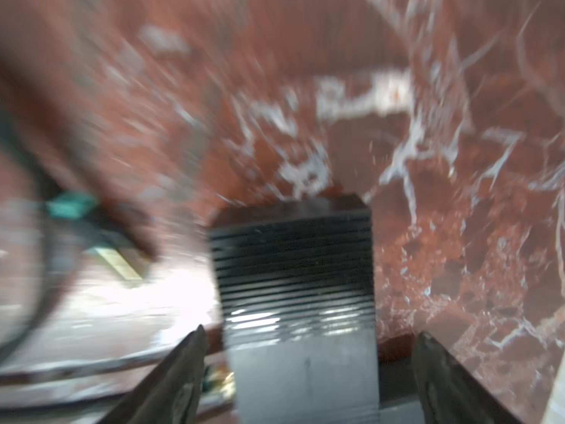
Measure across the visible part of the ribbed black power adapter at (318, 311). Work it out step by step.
Real span ≈ 6.9 cm
Opposite edges: (222, 317), (374, 309)
Span in pixels = √((374 − 222)² + (317 − 309)²) = 152 px
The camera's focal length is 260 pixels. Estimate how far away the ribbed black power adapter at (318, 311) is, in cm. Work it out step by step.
Distance from the camera = focal length × real span / span in pixels = 260 × 6.9 / 152 = 11.8 cm
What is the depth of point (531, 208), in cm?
16.5
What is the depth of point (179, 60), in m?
0.108
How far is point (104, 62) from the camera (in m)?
0.103
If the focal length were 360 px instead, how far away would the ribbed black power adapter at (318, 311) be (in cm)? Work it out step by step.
Distance from the camera = focal length × real span / span in pixels = 360 × 6.9 / 152 = 16.3 cm
